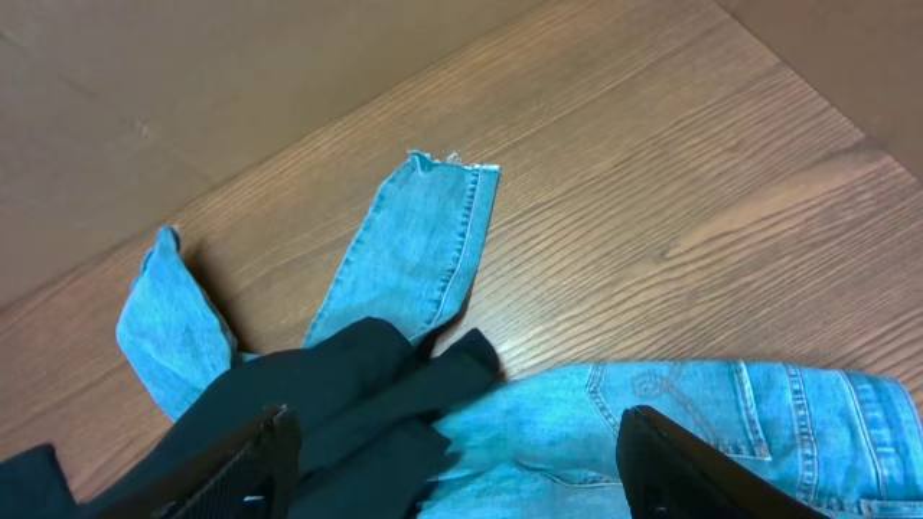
Input: Which way does the black garment at x=364, y=391 have to go in the picture to reach the cloth at x=405, y=276? Up or down?
A: up
B: down
Output: A: up
Input: Which sideways direction should the gripper take to stay clear of the cloth at x=405, y=276?
A: right
B: left
Output: A: right
Input: hand right of the black garment at x=364, y=391?
A: Yes
B: No
Output: A: Yes
